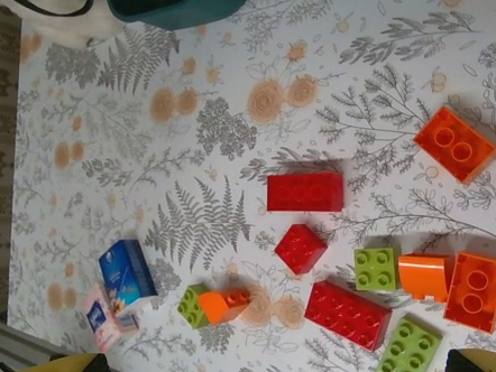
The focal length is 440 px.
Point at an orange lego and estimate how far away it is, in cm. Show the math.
Location: (456, 146)
Edge pixels: (430, 121), (482, 168)
Size in the image = sqrt((482 - 430)^2 + (168 - 121)^2) = 70 px
Real size: about 4.9 cm
Depth = focal length * real size / size in the image = 440 * 4.9 / 70 = 30.8 cm
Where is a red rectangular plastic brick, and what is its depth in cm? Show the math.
Location: (336, 308)
Edge pixels: (310, 298), (385, 332)
Size in the image = sqrt((385 - 310)^2 + (332 - 298)^2) = 82 px
Real size: about 6.5 cm
Depth = focal length * real size / size in the image = 440 * 6.5 / 82 = 34.9 cm
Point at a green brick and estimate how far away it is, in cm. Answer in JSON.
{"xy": [413, 344], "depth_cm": 32.2}
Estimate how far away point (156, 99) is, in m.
0.508
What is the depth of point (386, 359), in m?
0.332
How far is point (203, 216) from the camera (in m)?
0.459
